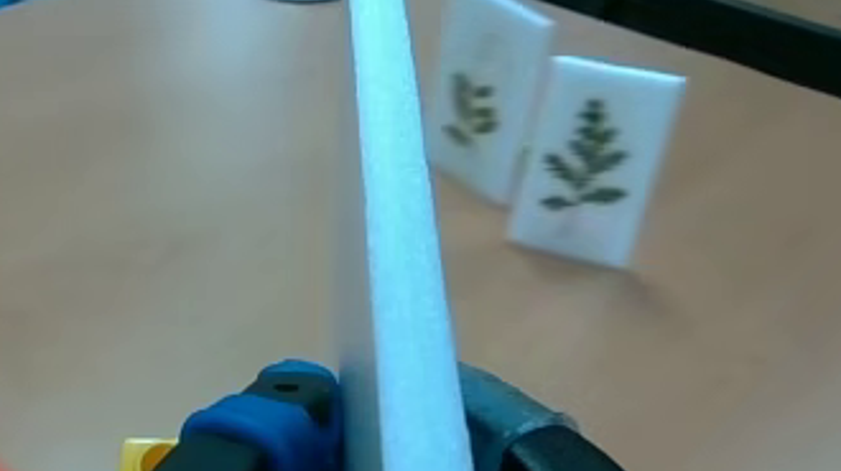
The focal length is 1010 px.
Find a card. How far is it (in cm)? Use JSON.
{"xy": [610, 113], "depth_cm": 43.1}
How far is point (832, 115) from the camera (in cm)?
62.4
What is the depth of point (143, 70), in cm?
59.4
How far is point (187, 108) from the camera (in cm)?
56.2
